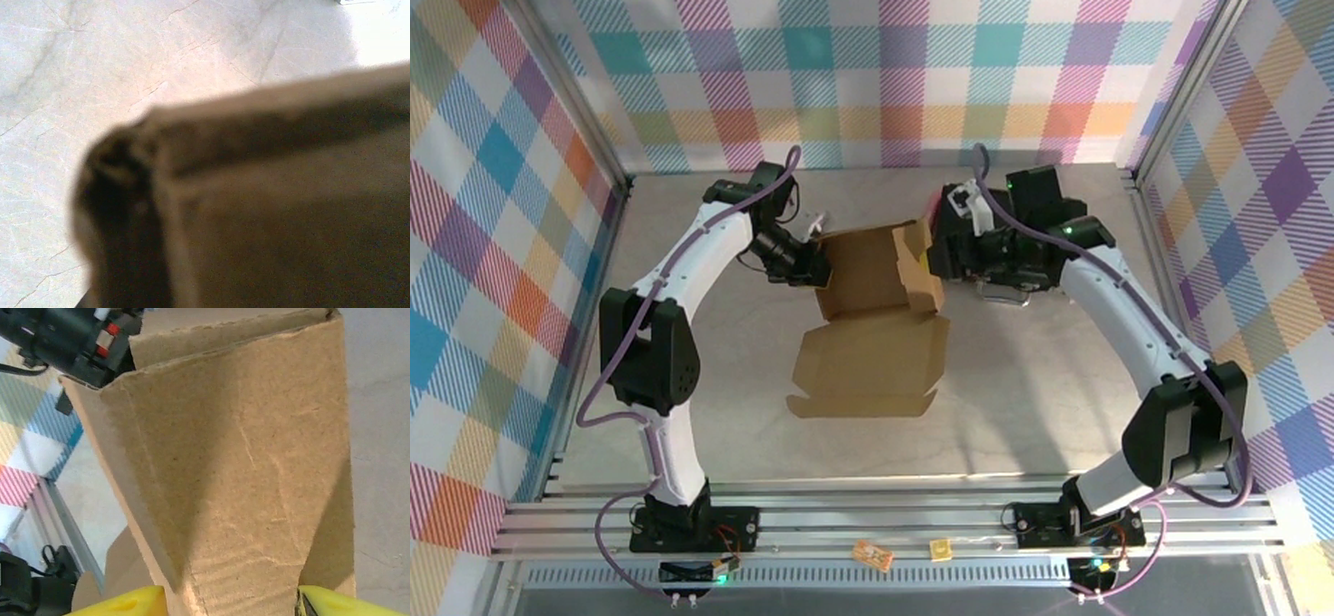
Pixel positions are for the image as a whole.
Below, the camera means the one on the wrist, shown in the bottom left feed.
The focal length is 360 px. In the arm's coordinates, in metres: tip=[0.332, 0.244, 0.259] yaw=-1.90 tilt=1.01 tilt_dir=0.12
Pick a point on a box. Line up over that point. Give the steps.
Box: pixel (238, 432)
Going straight down, the gripper lands at: (230, 604)
Error right in the image ≈ 0.019 m
Error up in the image ≈ 0.033 m
Image right, in the arm's axes = (cos(yaw), sin(yaw)) = (cos(-1.90), sin(-1.90)) = (-0.323, -0.946)
Image up, in the arm's axes = (-sin(yaw), cos(yaw)) = (0.946, -0.323)
Move = error right × image right + error up × image up = 0.019 × (-0.323, -0.946) + 0.033 × (0.946, -0.323) = (0.025, -0.029) m
New position = tip + move = (0.332, 0.244) + (0.025, -0.029) = (0.357, 0.215) m
Length of the move = √(0.025² + (-0.029)²) = 0.038 m
Lined up before moving (within 0.02 m)? 0.038 ≥ 0.02, so no
